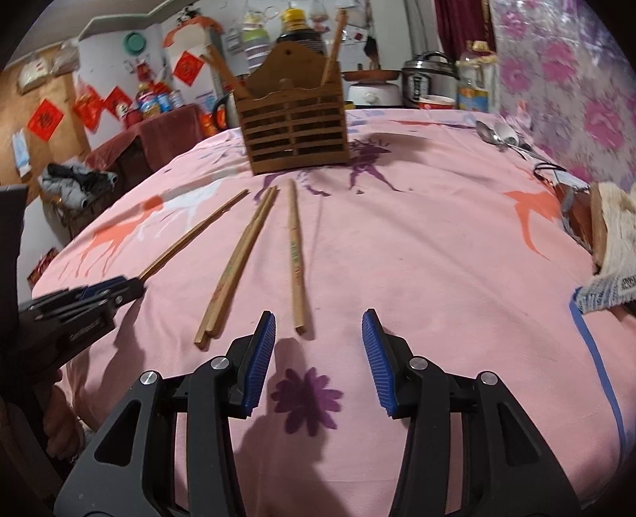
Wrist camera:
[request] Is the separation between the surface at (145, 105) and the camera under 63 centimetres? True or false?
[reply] False.
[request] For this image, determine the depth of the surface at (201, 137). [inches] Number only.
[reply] 73.7
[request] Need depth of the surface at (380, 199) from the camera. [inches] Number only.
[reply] 8.9
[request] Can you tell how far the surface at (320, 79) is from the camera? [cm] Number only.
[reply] 28.4
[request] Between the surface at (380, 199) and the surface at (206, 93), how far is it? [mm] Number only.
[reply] 2630
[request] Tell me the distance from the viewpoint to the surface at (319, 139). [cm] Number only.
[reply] 29.9
